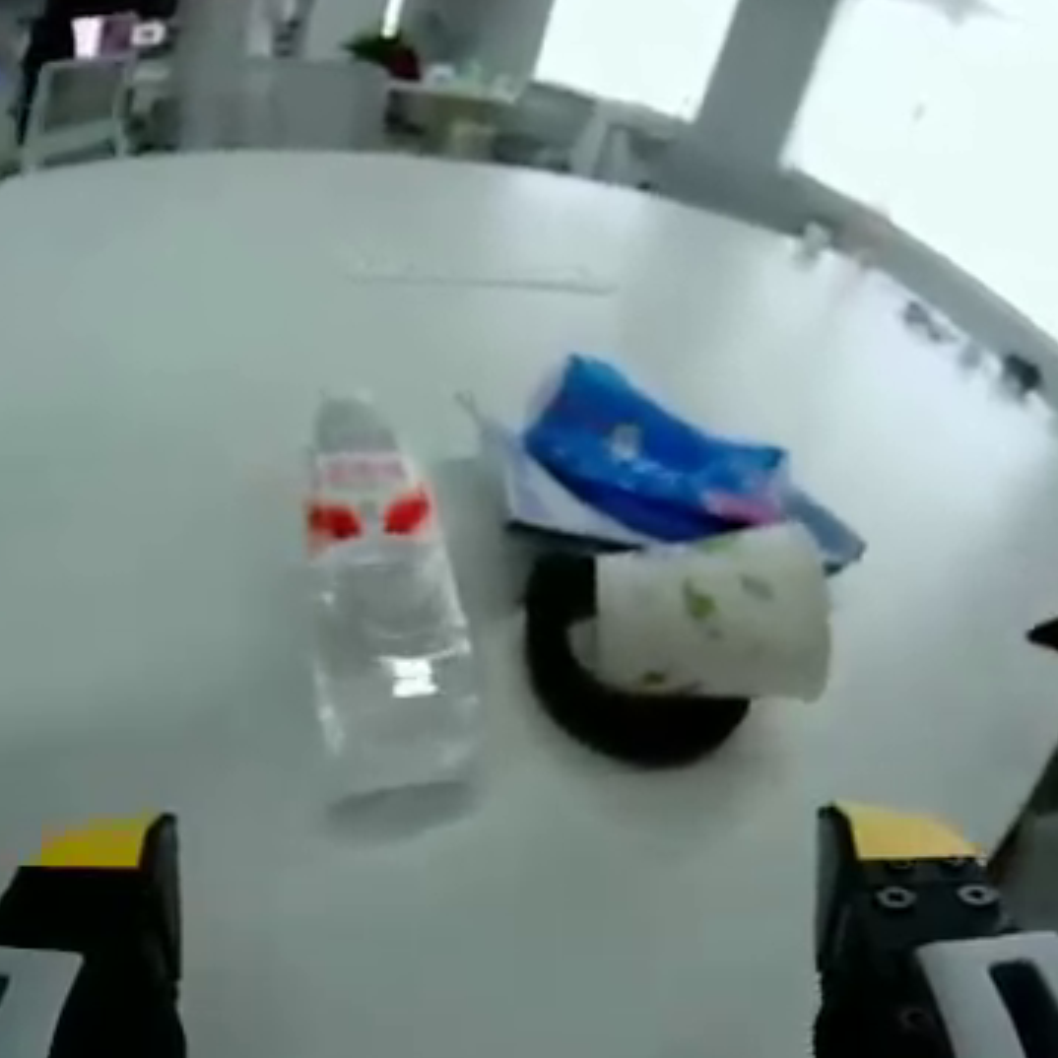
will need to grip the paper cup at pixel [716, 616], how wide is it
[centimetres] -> around 5.4 cm
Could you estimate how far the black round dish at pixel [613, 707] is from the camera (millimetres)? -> around 235 mm
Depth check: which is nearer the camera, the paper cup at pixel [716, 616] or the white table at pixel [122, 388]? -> the paper cup
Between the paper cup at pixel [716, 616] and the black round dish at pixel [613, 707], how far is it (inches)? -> around 2.3 in
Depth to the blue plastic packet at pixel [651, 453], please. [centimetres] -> around 32.4 cm
